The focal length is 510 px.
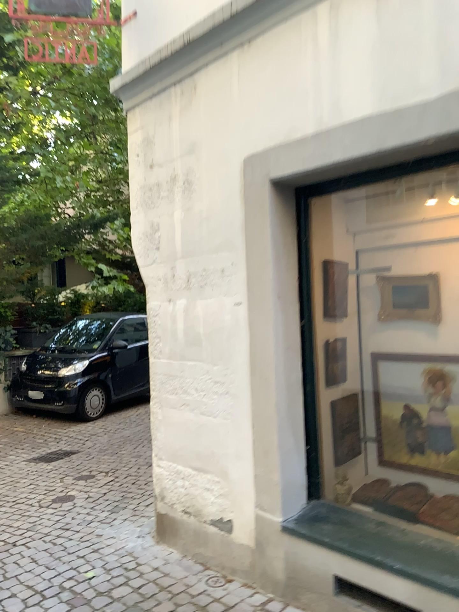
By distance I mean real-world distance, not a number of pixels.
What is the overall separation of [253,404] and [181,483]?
0.84m

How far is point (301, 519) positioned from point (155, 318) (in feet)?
4.57

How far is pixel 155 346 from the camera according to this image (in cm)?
313

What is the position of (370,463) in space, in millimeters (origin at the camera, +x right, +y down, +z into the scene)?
(822, 952, 2957)

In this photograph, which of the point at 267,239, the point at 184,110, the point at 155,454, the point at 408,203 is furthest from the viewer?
the point at 155,454

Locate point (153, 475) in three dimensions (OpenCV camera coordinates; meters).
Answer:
(-0.48, 1.12, 3.24)

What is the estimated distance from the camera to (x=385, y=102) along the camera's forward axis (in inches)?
78.5

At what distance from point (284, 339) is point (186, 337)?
71 cm

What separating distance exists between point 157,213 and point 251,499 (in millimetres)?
1730

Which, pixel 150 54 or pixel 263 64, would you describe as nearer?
pixel 263 64

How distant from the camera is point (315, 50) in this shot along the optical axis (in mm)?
2240

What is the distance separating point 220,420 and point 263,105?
1624 millimetres

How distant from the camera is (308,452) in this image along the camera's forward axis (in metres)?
2.59

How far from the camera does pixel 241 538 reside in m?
2.60

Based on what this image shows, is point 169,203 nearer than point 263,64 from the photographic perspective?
No

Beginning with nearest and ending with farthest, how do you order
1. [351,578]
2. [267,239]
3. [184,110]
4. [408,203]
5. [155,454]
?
[351,578]
[267,239]
[408,203]
[184,110]
[155,454]

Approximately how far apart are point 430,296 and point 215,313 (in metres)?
1.14

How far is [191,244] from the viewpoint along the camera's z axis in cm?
291

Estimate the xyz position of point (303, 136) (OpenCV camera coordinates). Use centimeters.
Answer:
(34, -73, 230)

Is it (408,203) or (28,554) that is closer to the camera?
(408,203)

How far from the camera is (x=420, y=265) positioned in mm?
2779

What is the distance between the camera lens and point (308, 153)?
228cm

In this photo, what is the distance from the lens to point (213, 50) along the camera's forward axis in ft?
8.93
